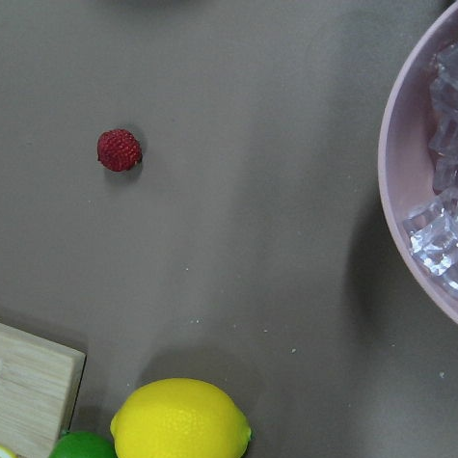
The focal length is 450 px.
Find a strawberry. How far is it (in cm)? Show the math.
Position in the image: (120, 150)
Edges: (97, 150), (142, 150)
Size in the image = 142 - 97 = 45 px
Physical size ≈ 3.2 cm
Depth = focal length · physical size / size in the image = 450 · 3.2 / 45 = 32.0 cm
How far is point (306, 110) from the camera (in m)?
0.32
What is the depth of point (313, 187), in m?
0.32
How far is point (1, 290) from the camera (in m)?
0.36
